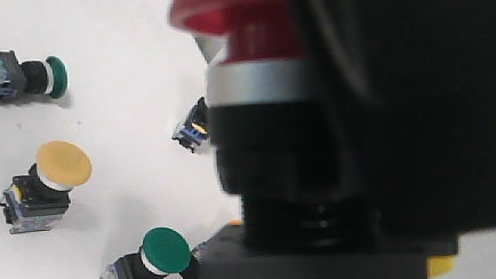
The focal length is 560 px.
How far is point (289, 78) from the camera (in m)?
0.079
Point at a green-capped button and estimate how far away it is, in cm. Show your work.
Position in the image: (167, 250)
Edges: (148, 231), (184, 267)
Apparent span = √((184 - 148)² + (267 - 231)²) = 51 px
Real span ≈ 3.8 cm
Depth = focal length × real span / apparent span = 560 × 3.8 / 51 = 41.7 cm
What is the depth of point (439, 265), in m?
0.099
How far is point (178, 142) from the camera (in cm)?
62.5
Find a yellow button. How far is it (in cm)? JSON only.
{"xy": [63, 162], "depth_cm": 40.5}
